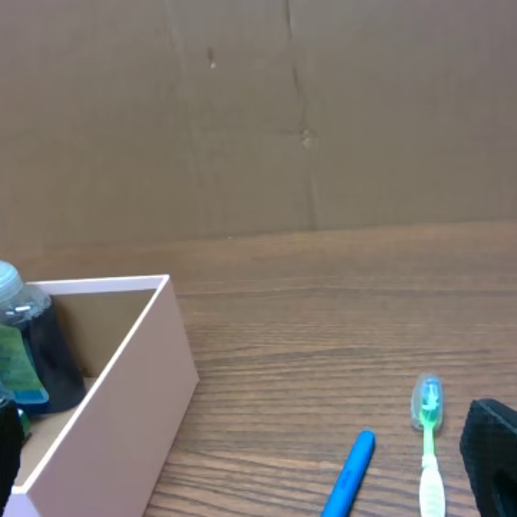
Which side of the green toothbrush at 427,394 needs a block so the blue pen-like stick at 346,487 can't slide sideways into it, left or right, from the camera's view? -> left
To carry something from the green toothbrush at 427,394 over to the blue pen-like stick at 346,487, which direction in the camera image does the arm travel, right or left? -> left
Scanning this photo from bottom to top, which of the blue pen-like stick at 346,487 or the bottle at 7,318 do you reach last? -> the bottle
